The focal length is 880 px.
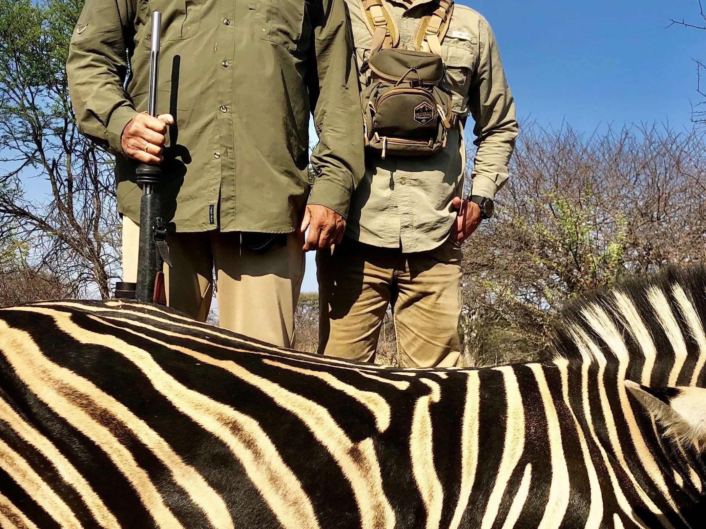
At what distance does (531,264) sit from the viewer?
1288 cm

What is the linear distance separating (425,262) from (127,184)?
1.61m

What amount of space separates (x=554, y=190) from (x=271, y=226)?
10.7 meters

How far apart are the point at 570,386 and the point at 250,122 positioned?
1.96 m

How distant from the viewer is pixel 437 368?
3354mm

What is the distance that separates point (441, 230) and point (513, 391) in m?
1.76

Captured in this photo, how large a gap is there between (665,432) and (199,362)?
4.94ft

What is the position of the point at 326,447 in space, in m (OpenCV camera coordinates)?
(-0.08, 0.59, 2.82)

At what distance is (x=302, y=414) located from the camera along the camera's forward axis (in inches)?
113

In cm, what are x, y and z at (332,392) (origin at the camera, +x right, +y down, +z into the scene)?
(-7, 43, 295)

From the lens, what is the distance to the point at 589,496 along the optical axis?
2.78 m

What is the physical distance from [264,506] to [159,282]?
69.9 inches

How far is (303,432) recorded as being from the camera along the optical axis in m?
2.83

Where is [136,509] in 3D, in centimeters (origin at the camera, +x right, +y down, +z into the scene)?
(-65, 75, 268)

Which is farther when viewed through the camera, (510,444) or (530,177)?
(530,177)

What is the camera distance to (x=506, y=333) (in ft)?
43.3

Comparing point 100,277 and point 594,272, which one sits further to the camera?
point 100,277

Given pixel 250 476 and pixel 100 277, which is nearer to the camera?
pixel 250 476

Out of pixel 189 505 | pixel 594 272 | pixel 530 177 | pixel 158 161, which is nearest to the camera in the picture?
pixel 189 505

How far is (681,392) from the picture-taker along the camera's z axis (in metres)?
2.46

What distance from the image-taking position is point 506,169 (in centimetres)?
525

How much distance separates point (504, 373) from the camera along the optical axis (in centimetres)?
319

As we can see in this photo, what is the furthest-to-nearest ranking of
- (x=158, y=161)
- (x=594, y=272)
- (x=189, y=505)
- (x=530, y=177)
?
(x=530, y=177)
(x=594, y=272)
(x=158, y=161)
(x=189, y=505)
